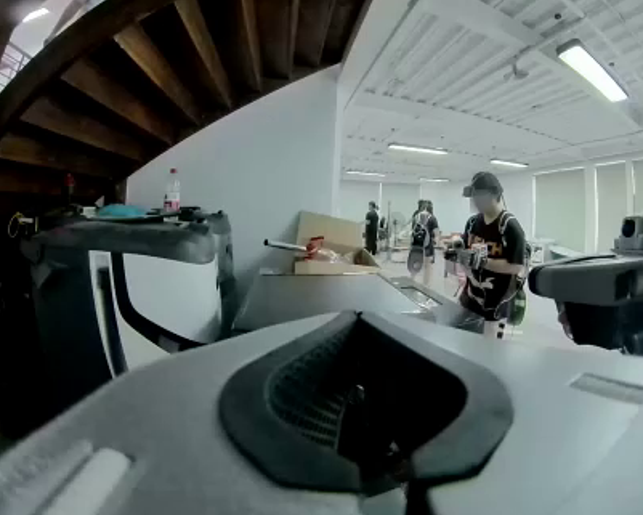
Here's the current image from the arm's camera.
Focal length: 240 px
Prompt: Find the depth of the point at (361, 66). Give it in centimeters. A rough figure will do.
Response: Approximately 162 centimeters.

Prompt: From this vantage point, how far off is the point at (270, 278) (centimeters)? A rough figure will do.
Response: Approximately 112 centimeters.

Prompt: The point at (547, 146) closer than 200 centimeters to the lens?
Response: no

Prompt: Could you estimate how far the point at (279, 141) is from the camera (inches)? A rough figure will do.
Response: About 75 inches from the camera.

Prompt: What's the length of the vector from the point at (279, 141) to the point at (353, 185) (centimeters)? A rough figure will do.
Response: 419 centimeters

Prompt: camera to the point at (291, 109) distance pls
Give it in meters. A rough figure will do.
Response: It's 1.85 meters away.

